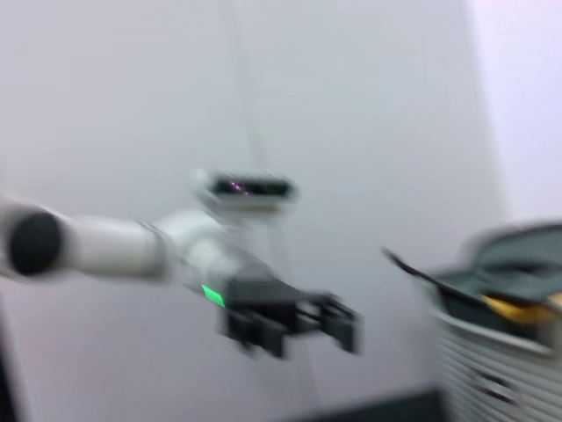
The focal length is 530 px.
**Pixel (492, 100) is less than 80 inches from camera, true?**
yes

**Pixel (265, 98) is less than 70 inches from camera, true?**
yes

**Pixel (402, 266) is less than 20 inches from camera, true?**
no

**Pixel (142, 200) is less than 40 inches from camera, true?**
yes

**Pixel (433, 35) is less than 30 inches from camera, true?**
no

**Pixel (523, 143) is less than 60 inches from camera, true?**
yes

